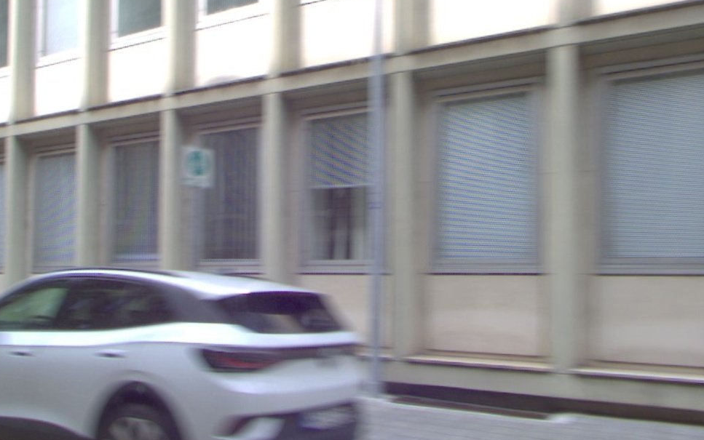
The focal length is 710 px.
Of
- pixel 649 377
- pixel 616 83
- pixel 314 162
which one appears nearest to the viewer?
pixel 649 377

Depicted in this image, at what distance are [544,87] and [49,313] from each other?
19.9 ft

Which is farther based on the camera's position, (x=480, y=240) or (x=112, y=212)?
(x=112, y=212)

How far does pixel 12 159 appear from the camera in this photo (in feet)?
41.8

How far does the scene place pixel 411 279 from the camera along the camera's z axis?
356 inches

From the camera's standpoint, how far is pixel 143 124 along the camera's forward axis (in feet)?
38.3

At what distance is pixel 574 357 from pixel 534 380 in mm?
497

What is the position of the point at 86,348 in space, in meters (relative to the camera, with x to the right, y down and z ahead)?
(-1.89, 0.88, 4.89)

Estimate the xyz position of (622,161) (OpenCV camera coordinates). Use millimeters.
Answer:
(2955, -607, 8242)

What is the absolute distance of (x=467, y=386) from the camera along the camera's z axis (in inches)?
333

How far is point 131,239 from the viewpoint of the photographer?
12.3 m

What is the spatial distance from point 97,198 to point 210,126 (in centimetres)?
263

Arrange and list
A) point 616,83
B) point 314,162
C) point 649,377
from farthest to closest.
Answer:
1. point 314,162
2. point 616,83
3. point 649,377

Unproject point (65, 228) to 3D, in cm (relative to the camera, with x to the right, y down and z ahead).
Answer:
(-517, 14, 1249)

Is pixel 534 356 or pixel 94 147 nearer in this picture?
pixel 534 356

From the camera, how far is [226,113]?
10855 millimetres

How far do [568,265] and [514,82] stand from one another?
223cm

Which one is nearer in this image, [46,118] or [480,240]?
[480,240]

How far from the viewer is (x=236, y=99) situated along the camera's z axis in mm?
10382

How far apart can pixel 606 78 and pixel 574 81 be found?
0.42 m

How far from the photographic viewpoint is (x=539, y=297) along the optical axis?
27.9ft

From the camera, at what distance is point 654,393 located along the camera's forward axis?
297 inches

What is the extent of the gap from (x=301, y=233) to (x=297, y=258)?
359 millimetres
